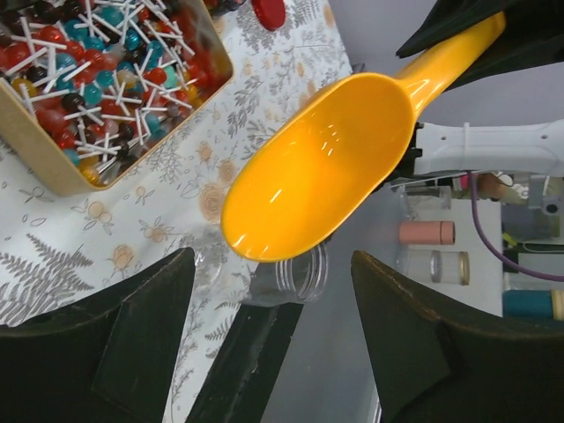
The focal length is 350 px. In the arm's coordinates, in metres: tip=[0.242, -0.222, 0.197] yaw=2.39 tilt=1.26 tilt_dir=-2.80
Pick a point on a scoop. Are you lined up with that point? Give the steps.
Scoop: pixel (314, 172)
Going straight down, the gripper lands at: (246, 256)
Error right in the image ≈ 0.035 m
Error up in the image ≈ 0.044 m
Image right, in the arm's axes = (cos(yaw), sin(yaw)) = (cos(2.39), sin(2.39)) = (-0.731, 0.683)
Image up, in the arm's axes = (-sin(yaw), cos(yaw)) = (-0.683, -0.731)
Move = error right * image right + error up * image up = 0.035 * (-0.731, 0.683) + 0.044 * (-0.683, -0.731) = (-0.056, -0.008) m
Target = tip + move = (0.242, -0.222) + (-0.056, -0.008) = (0.186, -0.230) m
Length of the move = sqrt((-0.056)^2 + (-0.008)^2) = 0.057 m
Lined up (within 0.02 m)? 0.057 >= 0.02, so no
